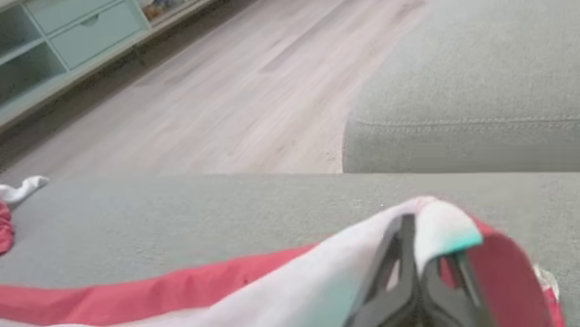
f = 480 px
### Figure out the depth difference between point x=84, y=72 and the closer point x=561, y=192
1.98 m

### How far is point x=104, y=26 from where the picture was taken?
2.35 m

### the camera and point x=181, y=78 less than 0.91 m apart?
nope

### Distance of point x=393, y=89 from the lens?
0.56 m

### Quick one: depth of point x=506, y=87?
0.46 m

